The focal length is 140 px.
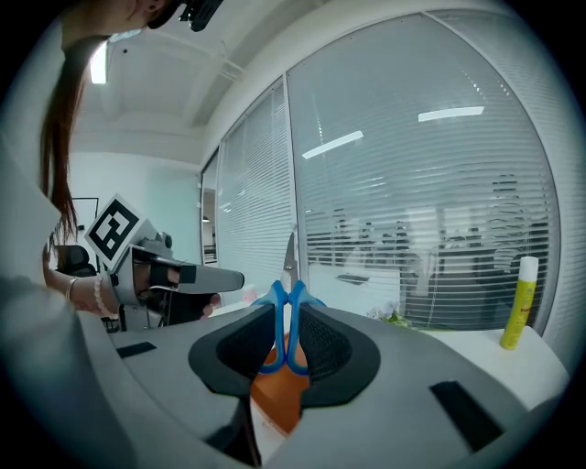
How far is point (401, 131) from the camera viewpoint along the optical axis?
1.112ft

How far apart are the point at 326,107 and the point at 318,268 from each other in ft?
2.510

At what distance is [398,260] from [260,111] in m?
1.316

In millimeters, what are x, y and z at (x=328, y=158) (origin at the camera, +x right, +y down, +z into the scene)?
(150, -320, 539)

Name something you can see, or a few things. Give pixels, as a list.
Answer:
- box (279,403)

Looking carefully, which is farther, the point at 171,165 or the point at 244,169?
the point at 171,165

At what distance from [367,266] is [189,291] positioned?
501 mm

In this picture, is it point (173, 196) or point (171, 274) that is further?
point (173, 196)

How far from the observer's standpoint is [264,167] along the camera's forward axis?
0.814m

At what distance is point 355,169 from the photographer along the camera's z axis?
18.36 inches

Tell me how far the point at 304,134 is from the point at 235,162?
742 mm

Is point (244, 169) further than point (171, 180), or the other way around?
point (171, 180)

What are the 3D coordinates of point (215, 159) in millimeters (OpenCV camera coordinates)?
(-1077, -1030, 1644)

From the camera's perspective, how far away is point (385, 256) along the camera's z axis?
408 millimetres

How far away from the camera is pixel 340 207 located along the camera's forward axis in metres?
0.515

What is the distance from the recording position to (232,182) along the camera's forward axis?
1114 mm

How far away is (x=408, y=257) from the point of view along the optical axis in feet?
1.178

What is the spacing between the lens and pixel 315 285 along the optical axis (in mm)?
589
